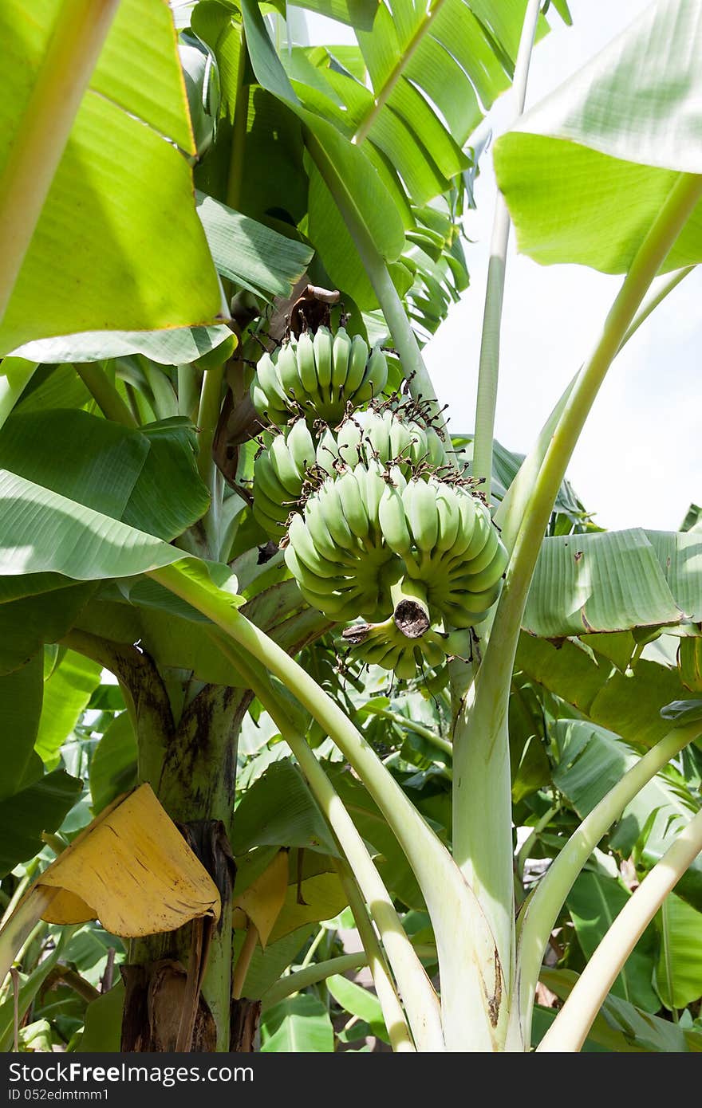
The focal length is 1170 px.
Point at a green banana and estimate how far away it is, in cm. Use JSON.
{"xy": [421, 513], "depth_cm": 160.8}
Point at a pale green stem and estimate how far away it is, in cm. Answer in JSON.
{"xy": [403, 821], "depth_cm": 172.3}
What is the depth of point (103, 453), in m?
1.946
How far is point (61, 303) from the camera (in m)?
1.407
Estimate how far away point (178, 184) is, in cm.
139.3
